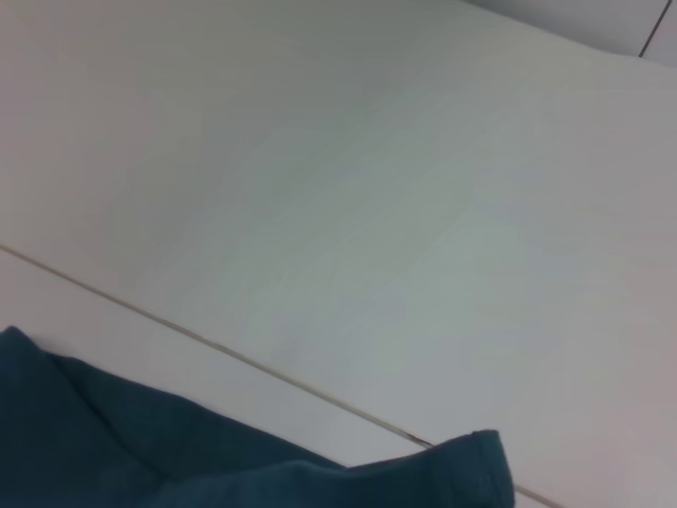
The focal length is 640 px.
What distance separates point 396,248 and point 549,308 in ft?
0.342

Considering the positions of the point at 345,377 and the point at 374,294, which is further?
the point at 374,294

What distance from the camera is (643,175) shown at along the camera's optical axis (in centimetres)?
55.3

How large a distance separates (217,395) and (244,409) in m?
0.015

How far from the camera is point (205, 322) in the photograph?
346 millimetres

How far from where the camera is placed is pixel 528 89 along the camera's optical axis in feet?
2.057

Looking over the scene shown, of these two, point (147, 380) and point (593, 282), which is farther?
point (593, 282)

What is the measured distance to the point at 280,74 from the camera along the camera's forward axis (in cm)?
55.3

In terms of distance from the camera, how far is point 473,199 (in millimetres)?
478

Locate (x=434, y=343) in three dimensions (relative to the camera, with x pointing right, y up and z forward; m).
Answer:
(0.051, -0.050, 0.368)

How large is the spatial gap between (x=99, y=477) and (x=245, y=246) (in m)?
0.162

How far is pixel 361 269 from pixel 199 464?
0.160 meters

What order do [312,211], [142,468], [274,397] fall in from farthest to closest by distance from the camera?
[312,211], [274,397], [142,468]

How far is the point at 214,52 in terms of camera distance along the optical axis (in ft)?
1.823

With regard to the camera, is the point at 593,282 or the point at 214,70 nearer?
the point at 593,282

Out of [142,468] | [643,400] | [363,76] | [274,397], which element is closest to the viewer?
[142,468]

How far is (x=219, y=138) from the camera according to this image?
1.538ft

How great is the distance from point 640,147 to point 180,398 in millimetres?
474

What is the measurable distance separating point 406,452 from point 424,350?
6.6 cm

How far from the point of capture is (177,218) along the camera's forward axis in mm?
399

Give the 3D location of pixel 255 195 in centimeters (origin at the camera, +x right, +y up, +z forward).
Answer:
(-6.0, 4.1, 43.0)

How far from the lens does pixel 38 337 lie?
319mm

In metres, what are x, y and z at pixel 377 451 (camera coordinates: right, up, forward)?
(0.016, -0.095, 0.311)
